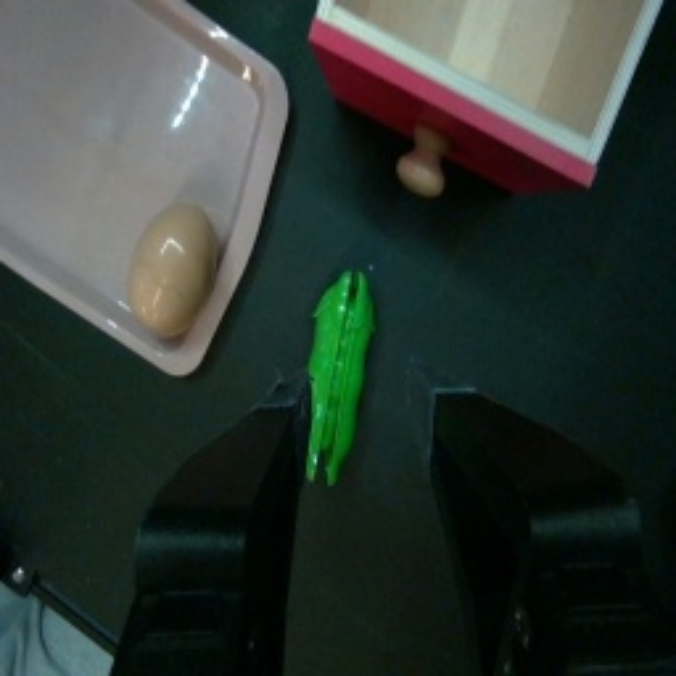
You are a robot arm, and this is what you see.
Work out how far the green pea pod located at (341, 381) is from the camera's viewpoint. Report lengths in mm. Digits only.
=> 233
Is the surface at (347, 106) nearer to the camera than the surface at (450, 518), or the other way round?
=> surface at (450, 518)
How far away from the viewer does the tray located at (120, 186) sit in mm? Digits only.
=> 264
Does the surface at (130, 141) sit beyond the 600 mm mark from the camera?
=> No.
